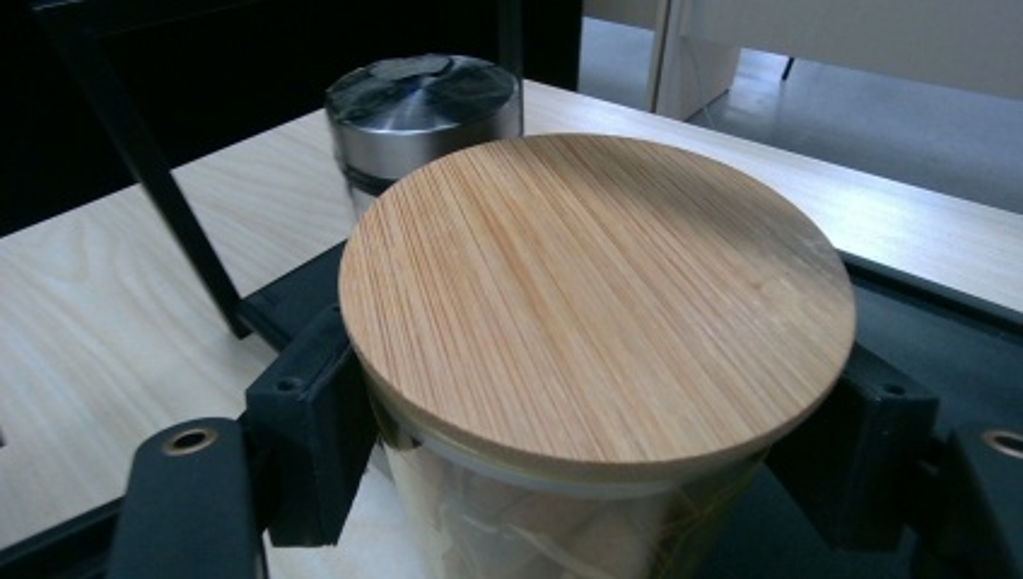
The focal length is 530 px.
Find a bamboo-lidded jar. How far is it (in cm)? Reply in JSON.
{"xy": [597, 317], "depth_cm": 6.6}
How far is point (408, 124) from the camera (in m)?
0.13
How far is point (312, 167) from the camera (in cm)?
36.0
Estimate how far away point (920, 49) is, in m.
1.31
